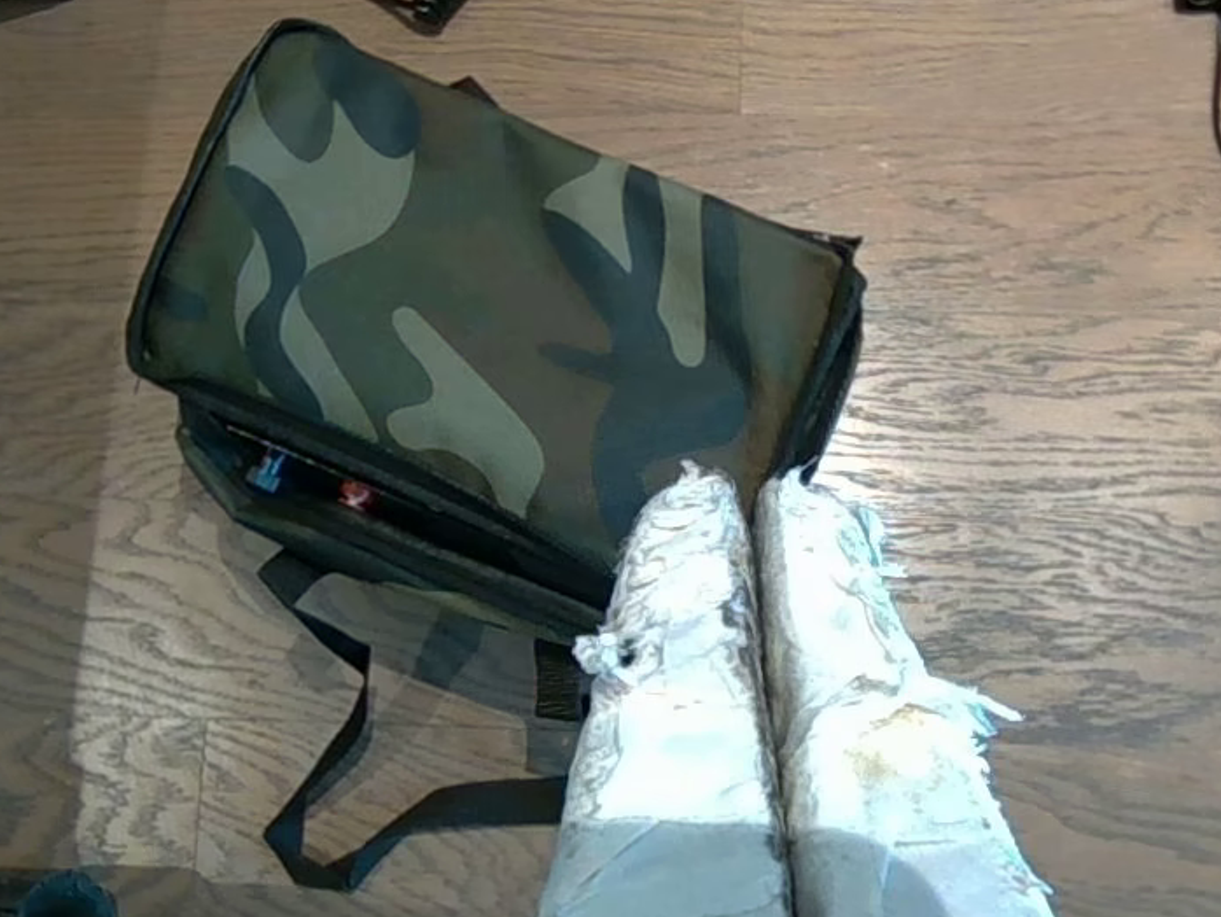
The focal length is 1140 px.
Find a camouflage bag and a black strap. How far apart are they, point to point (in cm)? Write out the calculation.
Camouflage bag: pixel (471, 326), depth ≈ 51.0 cm
Black strap: pixel (501, 802), depth ≈ 64.4 cm
Gap in the image plane ≈ 23.9 cm
Depth gap = 64.4 - 51.0 = 13.4 cm
Straight-line distance = √(gap in the image plane² + depth gap²) = √(23.9² + 13.4²) = 27.4 cm
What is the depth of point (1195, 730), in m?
0.645
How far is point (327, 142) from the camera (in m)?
0.528
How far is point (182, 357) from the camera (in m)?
0.519
